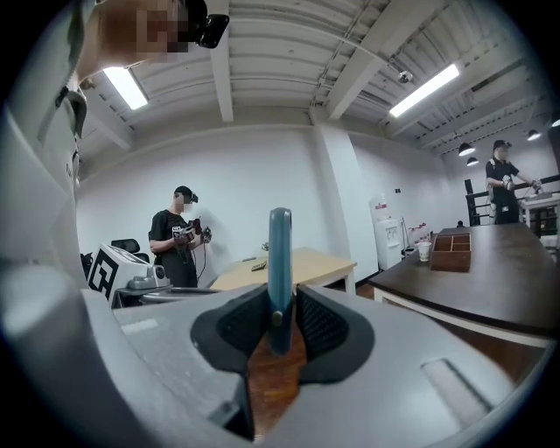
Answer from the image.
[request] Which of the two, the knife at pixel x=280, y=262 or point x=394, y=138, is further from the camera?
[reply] point x=394, y=138
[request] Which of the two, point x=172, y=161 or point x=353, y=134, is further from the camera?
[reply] point x=353, y=134
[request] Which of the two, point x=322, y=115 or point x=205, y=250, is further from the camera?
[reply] point x=322, y=115
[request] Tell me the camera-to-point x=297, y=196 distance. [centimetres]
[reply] 177
